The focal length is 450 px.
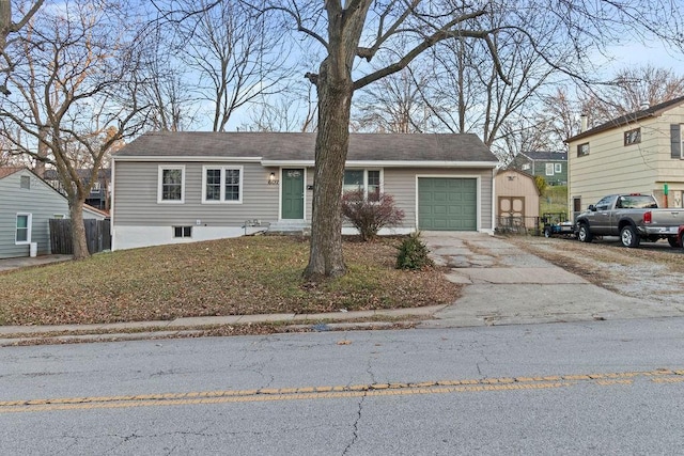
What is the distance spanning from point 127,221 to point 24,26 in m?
8.51

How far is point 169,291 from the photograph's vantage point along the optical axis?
880 cm

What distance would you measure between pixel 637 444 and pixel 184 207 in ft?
58.8

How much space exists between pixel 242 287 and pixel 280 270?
121cm

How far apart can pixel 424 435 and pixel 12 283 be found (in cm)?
1075

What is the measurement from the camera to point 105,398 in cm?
407

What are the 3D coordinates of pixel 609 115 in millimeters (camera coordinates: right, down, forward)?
(5564, -2332, 9305)

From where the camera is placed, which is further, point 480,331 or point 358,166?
point 358,166

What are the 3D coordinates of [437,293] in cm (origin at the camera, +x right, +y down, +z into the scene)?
(182, 124, 852)

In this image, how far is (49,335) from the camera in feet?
22.3

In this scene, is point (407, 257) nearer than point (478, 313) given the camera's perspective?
No

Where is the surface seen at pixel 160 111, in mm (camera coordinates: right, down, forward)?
(-7333, -4716, 18125)

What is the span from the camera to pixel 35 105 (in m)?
17.5

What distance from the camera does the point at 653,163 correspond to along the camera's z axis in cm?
1828

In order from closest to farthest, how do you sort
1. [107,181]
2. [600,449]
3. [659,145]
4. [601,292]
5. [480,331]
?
1. [600,449]
2. [480,331]
3. [601,292]
4. [659,145]
5. [107,181]

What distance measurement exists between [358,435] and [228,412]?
3.76 feet

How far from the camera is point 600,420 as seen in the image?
3.35m

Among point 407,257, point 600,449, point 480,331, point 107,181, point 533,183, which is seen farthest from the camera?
point 107,181

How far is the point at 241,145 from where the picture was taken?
64.4 feet

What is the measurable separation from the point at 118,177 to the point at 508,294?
53.6ft

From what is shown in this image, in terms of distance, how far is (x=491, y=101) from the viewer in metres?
30.4

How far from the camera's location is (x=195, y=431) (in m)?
3.32

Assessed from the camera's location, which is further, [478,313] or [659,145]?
[659,145]
